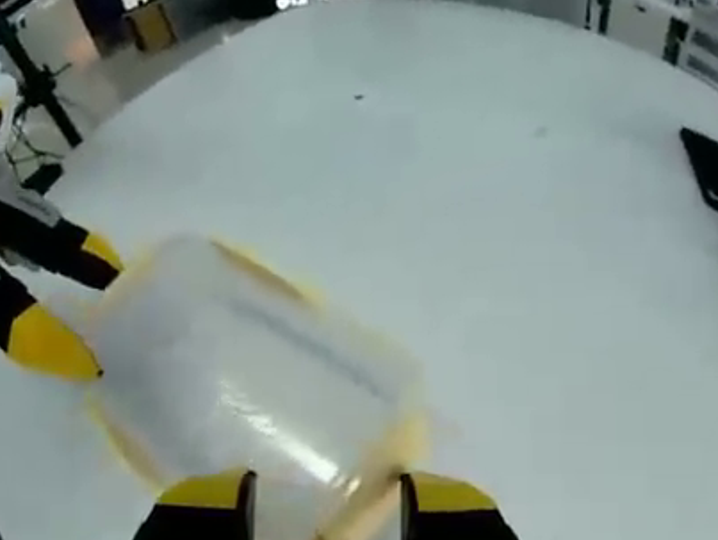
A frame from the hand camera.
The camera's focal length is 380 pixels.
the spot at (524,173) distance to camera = 30.7 centimetres.
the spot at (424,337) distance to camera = 22.4 centimetres.
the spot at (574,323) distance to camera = 21.6 centimetres.
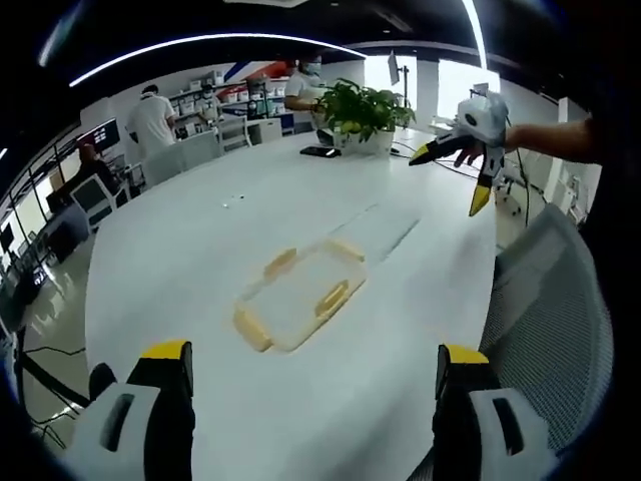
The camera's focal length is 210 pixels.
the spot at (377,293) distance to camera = 28.0 centimetres.
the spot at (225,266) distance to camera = 33.0 centimetres.
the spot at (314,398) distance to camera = 17.7 centimetres.
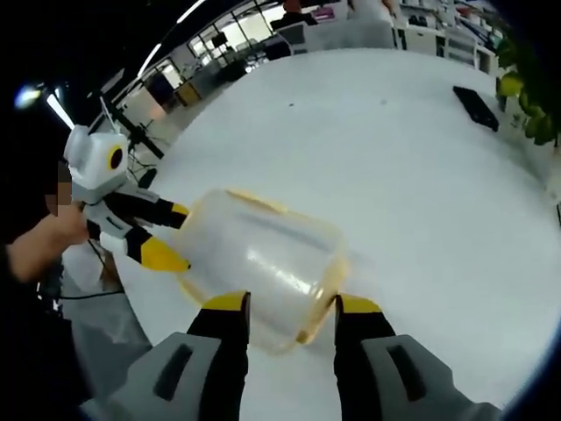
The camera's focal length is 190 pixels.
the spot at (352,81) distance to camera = 36.7 centimetres.
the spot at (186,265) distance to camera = 14.8 centimetres.
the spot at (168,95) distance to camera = 391.8 centimetres.
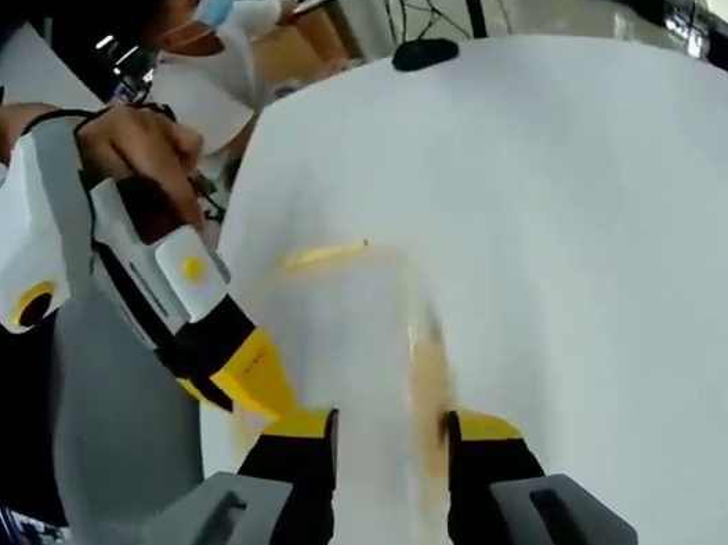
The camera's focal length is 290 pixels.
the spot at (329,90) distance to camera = 39.7 centimetres.
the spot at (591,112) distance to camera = 21.0 centimetres.
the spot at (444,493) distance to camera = 14.5 centimetres.
